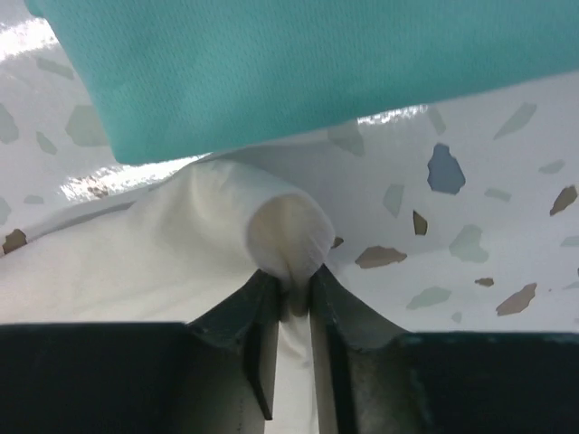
What's the length of the vector from the surface at column 197, row 87 to the surface at column 199, row 278?
(A) 8.8 centimeters (B) 14.7 centimeters
(A) 8.8 centimeters
Please report the distance between the lens and the surface at column 12, row 104.
(A) 11.5 centimeters (B) 7.1 centimeters
(A) 11.5 centimeters
Work out which of the surface at column 197, row 87 and the surface at column 469, row 381 is closer to the camera.
(A) the surface at column 197, row 87 (B) the surface at column 469, row 381
(B) the surface at column 469, row 381
Check if the surface at column 385, row 158 is closer to camera than the surface at column 61, row 315.
(A) Yes (B) No
(A) Yes
is the surface at column 537, row 42 behind the surface at column 199, row 278 depth-wise
(A) No (B) Yes
(A) No
Distance, the surface at column 12, row 104 to the surface at column 61, row 315?
(A) 19.0 centimeters (B) 9.7 centimeters
(B) 9.7 centimeters
